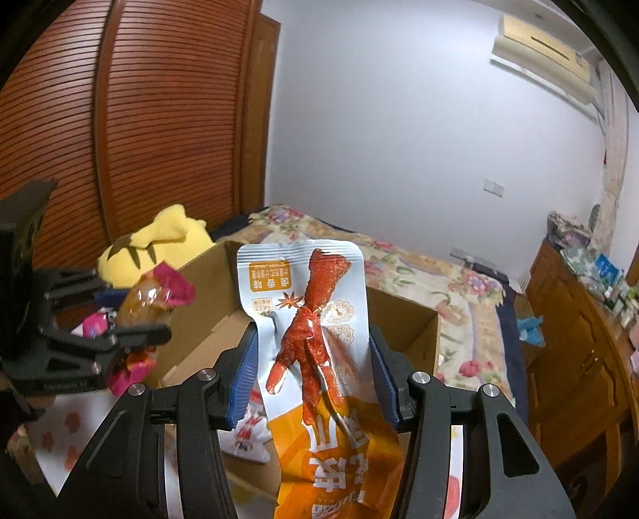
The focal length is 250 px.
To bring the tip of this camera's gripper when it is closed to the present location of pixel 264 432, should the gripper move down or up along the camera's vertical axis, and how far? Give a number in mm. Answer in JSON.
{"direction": "down", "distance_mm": 148}

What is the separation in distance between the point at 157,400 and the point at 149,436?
15 millimetres

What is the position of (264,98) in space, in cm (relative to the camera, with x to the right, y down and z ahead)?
(-40.9, -141.0, 171.6)

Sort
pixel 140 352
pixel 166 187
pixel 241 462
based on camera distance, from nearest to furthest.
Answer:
pixel 140 352, pixel 241 462, pixel 166 187

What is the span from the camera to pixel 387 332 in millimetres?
290

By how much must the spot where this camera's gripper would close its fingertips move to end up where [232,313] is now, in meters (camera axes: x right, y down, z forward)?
(-0.133, 0.043, 0.254)

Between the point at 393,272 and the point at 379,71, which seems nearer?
the point at 393,272

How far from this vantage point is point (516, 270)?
153.2cm

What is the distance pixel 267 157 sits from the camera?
7.062 feet

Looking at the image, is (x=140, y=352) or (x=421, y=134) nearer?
(x=140, y=352)

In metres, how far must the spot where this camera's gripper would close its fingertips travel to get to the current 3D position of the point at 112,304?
0.172

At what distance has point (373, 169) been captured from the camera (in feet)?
5.858

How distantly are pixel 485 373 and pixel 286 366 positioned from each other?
2.654 ft

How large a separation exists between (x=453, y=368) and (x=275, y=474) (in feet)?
2.134

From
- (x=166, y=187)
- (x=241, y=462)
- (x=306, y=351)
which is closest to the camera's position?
(x=306, y=351)

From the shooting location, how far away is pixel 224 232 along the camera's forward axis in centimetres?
110.6

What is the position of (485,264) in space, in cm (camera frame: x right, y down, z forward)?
(142.5, 0.1, 166.8)

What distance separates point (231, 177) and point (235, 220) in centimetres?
22.4

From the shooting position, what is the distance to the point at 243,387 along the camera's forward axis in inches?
3.06

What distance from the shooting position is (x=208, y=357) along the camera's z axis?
307 mm

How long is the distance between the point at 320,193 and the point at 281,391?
2.103m

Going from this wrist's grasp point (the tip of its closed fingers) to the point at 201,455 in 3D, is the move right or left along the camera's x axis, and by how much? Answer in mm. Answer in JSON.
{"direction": "left", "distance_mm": 29}

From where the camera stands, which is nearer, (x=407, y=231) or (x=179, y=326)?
(x=179, y=326)

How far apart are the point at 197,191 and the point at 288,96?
1.413 metres

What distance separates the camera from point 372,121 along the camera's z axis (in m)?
1.599

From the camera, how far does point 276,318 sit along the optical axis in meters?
0.116

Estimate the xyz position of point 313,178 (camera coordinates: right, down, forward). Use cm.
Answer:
(0.4, -75.0, 205.3)
